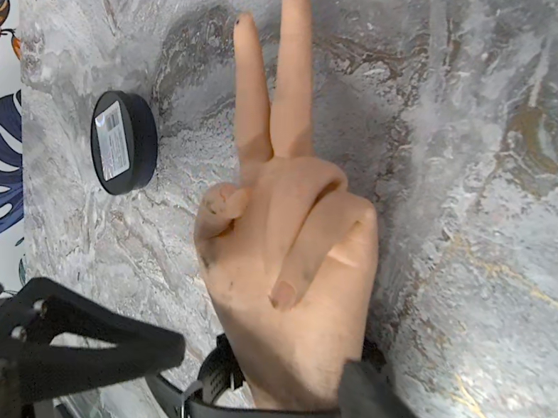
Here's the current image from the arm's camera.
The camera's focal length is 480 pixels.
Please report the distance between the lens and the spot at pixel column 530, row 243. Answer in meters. Depth: 0.198 meters.
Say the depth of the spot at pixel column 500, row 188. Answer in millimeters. I'd estimate 201 millimeters.
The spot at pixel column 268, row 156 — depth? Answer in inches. I'd estimate 8.9 inches.
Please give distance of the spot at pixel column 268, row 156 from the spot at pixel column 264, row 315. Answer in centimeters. Just about 6.5 centimeters.
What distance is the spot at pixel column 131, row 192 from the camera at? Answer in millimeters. Approximately 399 millimeters.
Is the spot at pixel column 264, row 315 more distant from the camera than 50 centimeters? No.
